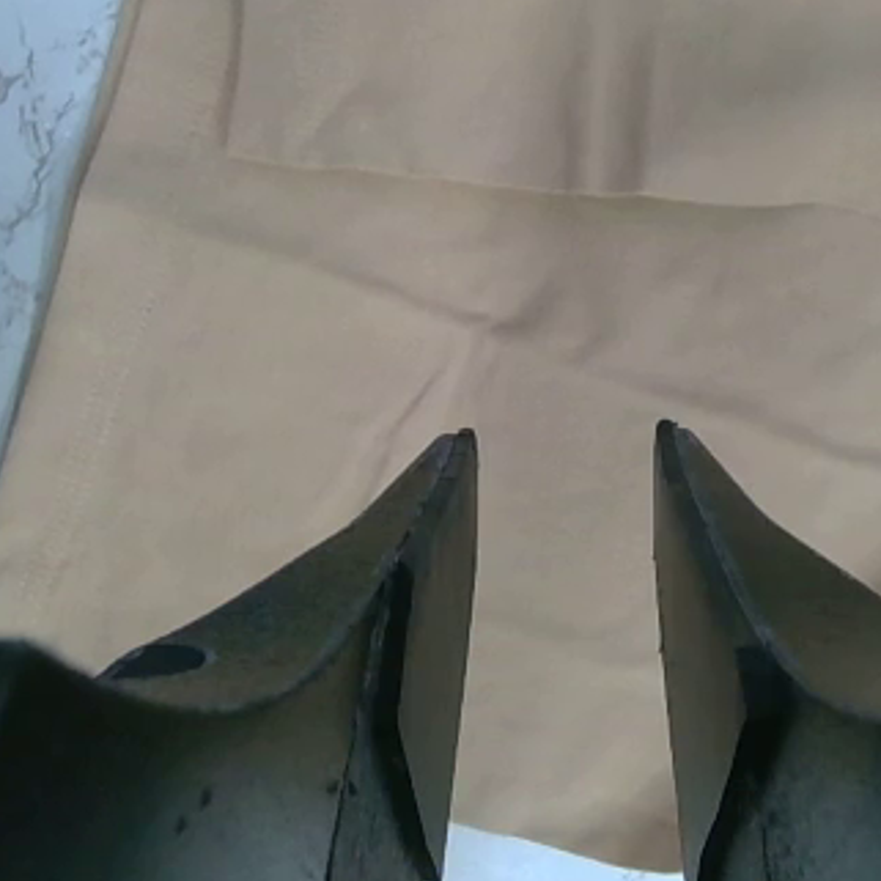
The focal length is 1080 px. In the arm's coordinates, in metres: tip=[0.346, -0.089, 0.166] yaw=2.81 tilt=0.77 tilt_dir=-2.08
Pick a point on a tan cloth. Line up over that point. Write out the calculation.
Tan cloth: pixel (267, 330)
Spot straight below the gripper: (477, 320)
Error right in the picture ≈ -0.057 m
Error up in the picture ≈ -0.002 m
Picture right, in the arm's axes = (cos(yaw), sin(yaw)) = (cos(2.81), sin(2.81)) = (-0.946, 0.326)
Picture up, in the arm's axes = (-sin(yaw), cos(yaw)) = (-0.326, -0.946)
Move = error right · picture right + error up · picture up = -0.057 · (-0.946, 0.326) + (-0.002) · (-0.326, -0.946) = (0.055, -0.017) m
Goal = tip + move = (0.346, -0.089) + (0.055, -0.017) = (0.401, -0.106) m
Distance to move = √(0.055² + (-0.017)²) = 0.058 m
Lined up before the move (within 0.02 m)? 0.058 ≥ 0.02, so no
